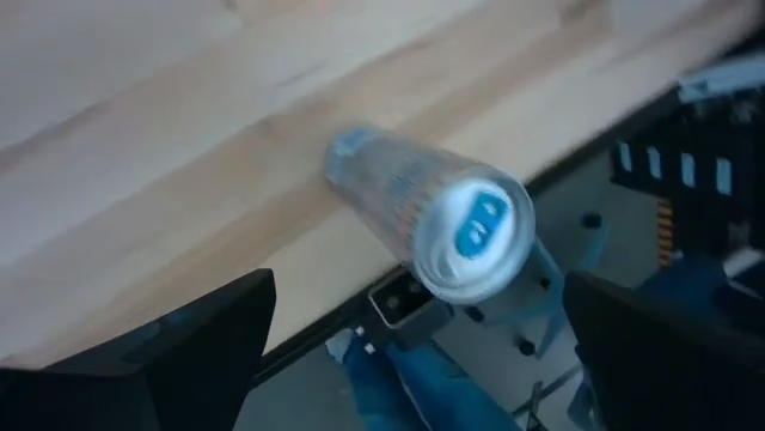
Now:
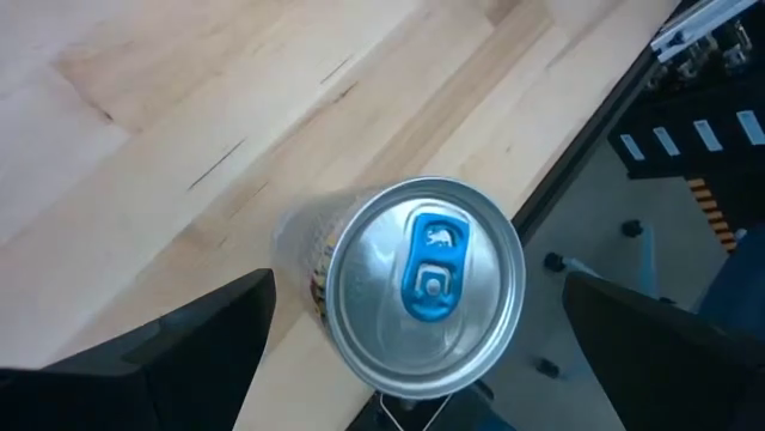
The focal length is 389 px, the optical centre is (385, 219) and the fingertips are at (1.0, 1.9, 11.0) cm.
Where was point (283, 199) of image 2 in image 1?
[342, 121]
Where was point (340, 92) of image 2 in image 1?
[415, 45]
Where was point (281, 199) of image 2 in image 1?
[340, 120]
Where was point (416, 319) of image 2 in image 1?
[458, 253]
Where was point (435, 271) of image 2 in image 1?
[479, 228]
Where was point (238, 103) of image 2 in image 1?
[331, 27]
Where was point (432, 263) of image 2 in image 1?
[474, 225]
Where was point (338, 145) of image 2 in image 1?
[399, 90]
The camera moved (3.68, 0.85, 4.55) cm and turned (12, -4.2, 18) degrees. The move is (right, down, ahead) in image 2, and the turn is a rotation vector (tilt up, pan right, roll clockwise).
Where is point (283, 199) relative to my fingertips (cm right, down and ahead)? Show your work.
In image 1: (342, 121)
Lens distortion: small
Corrected for the turn = (342, 121) rotated by (-12, 4.2, -18) degrees = (356, 217)
Parallax in x = 356 - 283 = 73 px
Pixels from centre = 356 - 385 = -29 px
Depth = (focal length · move right - pixels from centre · move ahead) / parallax = (389 · 3.68 - (-29) · 4.55) / 73 = (1431.52 - (-131.95)) / 73 = 1563.47 / 73 = 21.4 cm
Right of the camera = (x - centre x) · depth / focal length = (283 - 385) · 21.4 / 389 = -5.6 cm
Down from the camera = (y - centre y) · depth / focal length = (199 - 219) · 21.4 / 389 = -1.1 cm
From the fingertips = (right, down, depth) - fingertips = (-5.6, -1.1, 21.4) - (1.0, 1.9, 11.0) = (-6.6, -3.0, 10.4) cm
Between the fingers? no
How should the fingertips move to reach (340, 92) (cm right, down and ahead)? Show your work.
In image 1: (415, 45)
Lens distortion: small
Corrected for the turn = (415, 45) rotated by (-12, 4.2, -18) degrees = (401, 129)
Parallax in x = 401 - 340 = 61 px
Pixels from centre = 401 - 385 = 16 px
Depth = (focal length · move right - pixels from centre · move ahead) / parallax = (389 · 3.68 - 16 · 4.55) / 61 = (1431.52 - 72.8) / 61 = 1358.72 / 61 = 22.3 cm
Right of the camera = (x - centre x) · depth / focal length = (340 - 385) · 22.3 / 389 = -2.6 cm
Down from the camera = (y - centre y) · depth / focal length = (92 - 219) · 22.3 / 389 = -7.3 cm
From the fingertips = (right, down, depth) - fingertips = (-2.6, -7.3, 22.3) - (1.0, 1.9, 11.0) = (-3.6, -9.2, 11.3) cm
Between the fingers? no
